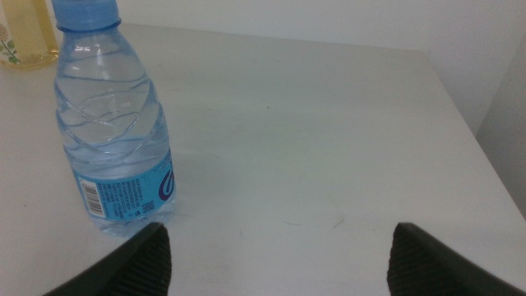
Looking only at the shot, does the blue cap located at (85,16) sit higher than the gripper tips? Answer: Yep
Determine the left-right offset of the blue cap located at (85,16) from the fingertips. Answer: 10 centimetres left
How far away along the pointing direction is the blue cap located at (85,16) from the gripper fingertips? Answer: 10 centimetres
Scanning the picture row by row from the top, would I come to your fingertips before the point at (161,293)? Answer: Yep
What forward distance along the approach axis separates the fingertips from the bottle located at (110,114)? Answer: 11 centimetres
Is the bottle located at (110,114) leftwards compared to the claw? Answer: Yep
